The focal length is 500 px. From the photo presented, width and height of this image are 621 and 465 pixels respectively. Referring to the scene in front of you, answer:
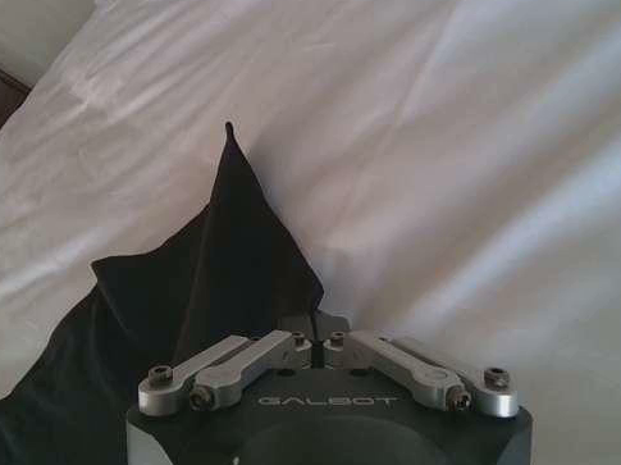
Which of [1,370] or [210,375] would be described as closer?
[210,375]

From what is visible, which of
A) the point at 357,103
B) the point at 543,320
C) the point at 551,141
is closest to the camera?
the point at 543,320

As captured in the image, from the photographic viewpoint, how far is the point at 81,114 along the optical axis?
0.755 m

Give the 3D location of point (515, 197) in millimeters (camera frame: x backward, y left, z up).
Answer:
(-193, -77, 13)

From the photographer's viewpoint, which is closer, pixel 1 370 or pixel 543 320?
pixel 543 320

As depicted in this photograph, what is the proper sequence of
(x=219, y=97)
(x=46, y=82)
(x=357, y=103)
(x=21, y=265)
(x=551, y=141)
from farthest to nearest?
(x=46, y=82), (x=21, y=265), (x=219, y=97), (x=357, y=103), (x=551, y=141)

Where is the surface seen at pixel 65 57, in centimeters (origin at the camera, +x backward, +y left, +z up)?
(-119.0, 60.6, 43.5)

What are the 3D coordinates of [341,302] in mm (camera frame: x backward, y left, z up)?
(-237, -14, -33)

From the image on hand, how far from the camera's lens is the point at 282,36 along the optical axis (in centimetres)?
39.6

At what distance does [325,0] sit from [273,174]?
0.507ft

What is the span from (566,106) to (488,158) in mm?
34

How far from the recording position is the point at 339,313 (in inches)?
9.26

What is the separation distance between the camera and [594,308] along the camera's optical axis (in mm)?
160

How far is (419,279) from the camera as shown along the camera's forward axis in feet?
0.692

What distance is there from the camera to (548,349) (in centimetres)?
16.6

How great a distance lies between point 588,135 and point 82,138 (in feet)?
2.117

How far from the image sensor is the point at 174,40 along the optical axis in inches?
23.22

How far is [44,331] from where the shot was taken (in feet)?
1.494

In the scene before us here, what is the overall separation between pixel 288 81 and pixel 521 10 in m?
0.166

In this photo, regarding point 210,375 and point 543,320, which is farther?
point 543,320

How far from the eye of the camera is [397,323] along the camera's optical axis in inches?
8.23

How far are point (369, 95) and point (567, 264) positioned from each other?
0.483 ft

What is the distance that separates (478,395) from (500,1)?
0.199 metres
